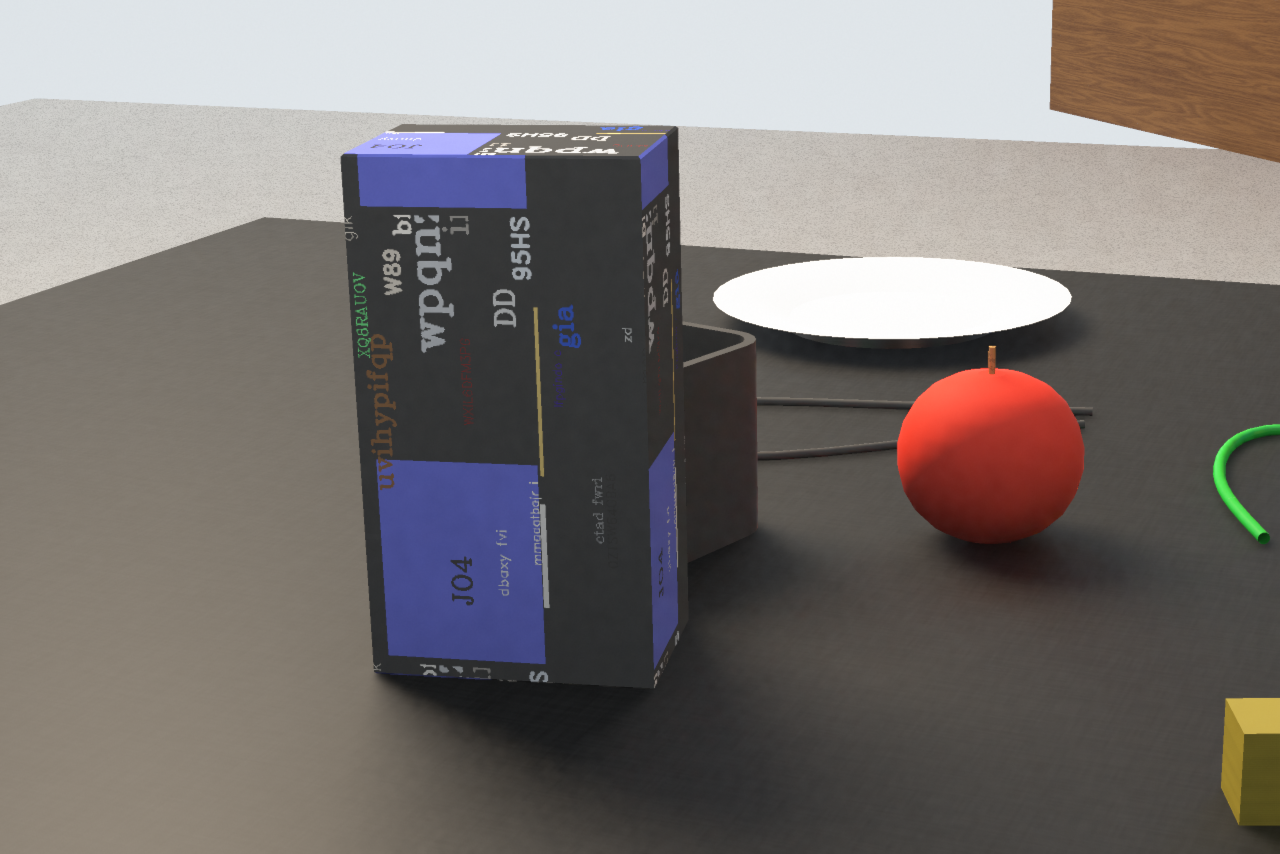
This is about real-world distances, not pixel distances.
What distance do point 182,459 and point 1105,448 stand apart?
39.3 cm

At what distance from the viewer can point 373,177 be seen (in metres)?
0.66

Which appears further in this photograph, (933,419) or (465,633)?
(933,419)

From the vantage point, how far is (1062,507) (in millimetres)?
798

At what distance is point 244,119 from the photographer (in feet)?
20.75

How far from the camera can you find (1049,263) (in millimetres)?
4228

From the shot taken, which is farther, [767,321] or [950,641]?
[767,321]

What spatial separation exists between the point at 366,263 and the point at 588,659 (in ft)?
0.47

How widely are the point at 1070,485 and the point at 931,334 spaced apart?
28.2 centimetres

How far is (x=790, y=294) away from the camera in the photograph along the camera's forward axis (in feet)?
3.86

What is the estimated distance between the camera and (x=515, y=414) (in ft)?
2.22

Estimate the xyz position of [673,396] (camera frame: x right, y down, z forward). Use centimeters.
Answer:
(1.1, -1.0, 70.7)

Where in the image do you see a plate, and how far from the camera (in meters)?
(892, 300), 1.174 meters

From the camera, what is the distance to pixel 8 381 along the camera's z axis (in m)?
1.08

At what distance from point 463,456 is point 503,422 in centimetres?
1.8

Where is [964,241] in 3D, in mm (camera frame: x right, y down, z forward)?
(657, -375, 4444)

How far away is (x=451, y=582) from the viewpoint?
69.6 centimetres
